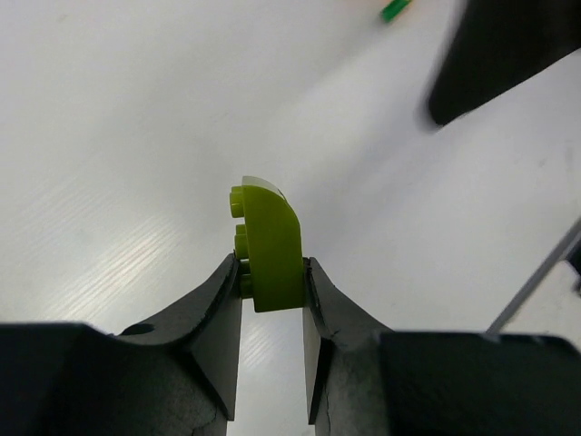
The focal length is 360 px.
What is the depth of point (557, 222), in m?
0.451
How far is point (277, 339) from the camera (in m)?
0.363
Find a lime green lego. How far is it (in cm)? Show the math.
Location: (267, 241)
Opposite edges: (235, 246), (300, 239)
Size in pixels = √((300 - 235)² + (246 - 239)²) = 65 px
True size ≈ 2.4 cm
Depth = focal length × true size / size in pixels = 360 × 2.4 / 65 = 13.3 cm
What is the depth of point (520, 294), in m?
0.433
